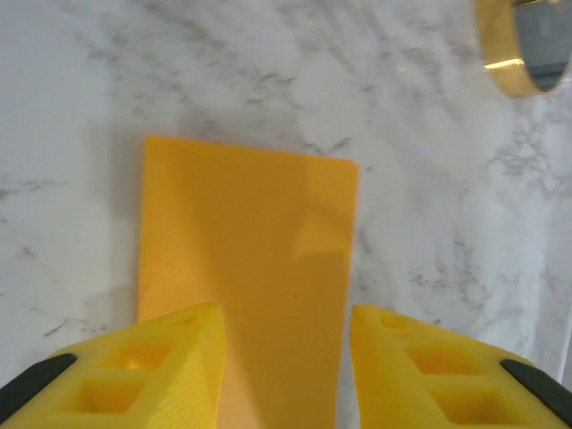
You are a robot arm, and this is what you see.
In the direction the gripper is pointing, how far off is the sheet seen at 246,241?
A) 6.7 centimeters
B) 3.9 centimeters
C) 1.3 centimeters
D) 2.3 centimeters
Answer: B
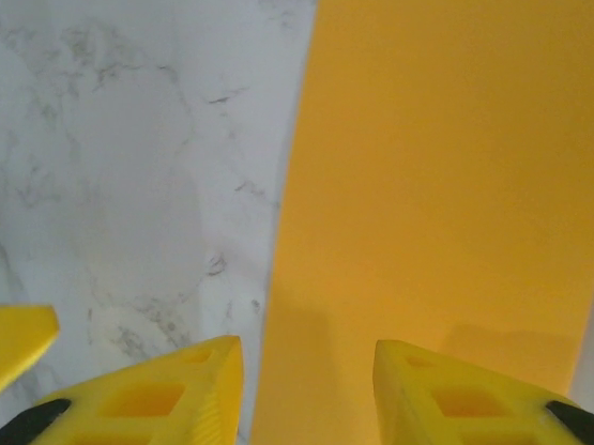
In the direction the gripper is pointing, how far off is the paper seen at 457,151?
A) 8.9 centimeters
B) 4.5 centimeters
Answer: B
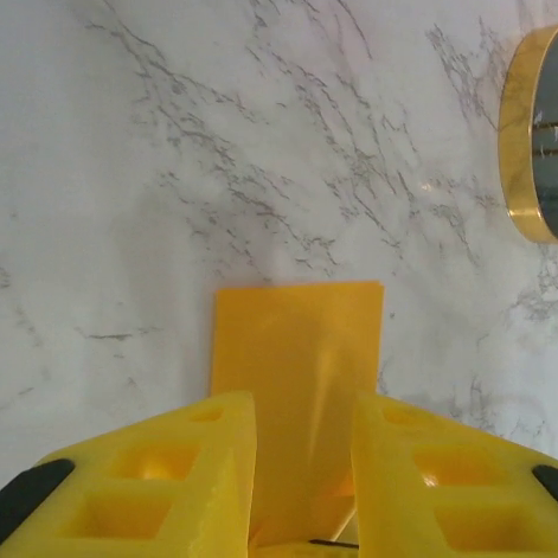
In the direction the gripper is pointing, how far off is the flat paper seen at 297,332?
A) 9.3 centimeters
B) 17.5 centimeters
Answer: A
